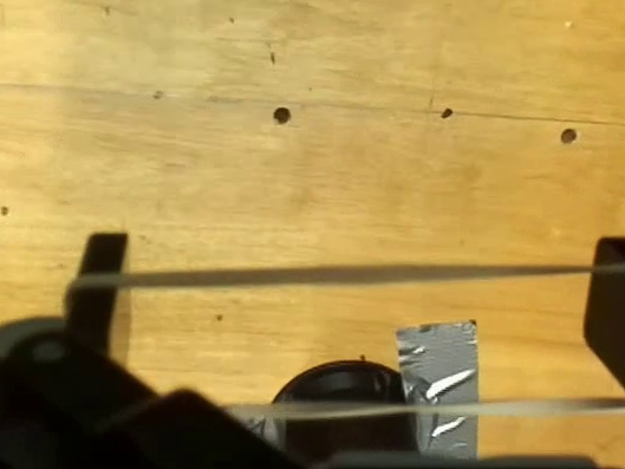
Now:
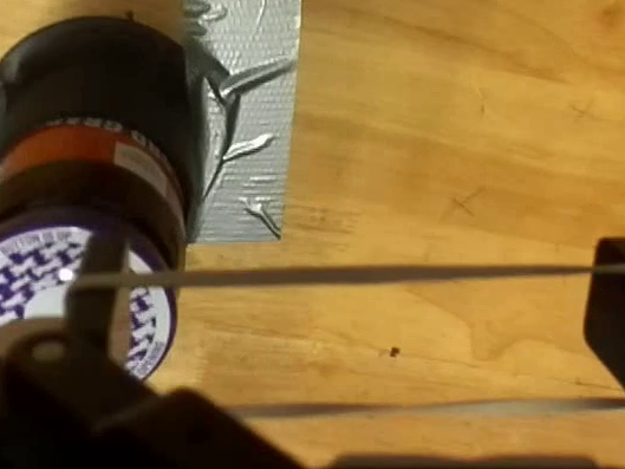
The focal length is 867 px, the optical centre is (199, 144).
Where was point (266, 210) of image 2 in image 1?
hidden
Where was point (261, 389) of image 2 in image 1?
out of view
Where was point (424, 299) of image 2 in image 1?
out of view
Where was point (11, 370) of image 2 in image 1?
on the gripper
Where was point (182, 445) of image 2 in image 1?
on the gripper
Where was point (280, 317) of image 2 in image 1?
out of view
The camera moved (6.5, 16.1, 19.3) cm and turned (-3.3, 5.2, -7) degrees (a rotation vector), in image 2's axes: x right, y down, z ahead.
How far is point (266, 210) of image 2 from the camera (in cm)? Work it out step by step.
In image 1: hidden, so can't triangulate
Depth: about 39.2 cm
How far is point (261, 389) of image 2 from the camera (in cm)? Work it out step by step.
In image 1: out of view, so can't triangulate
Depth: about 43.5 cm
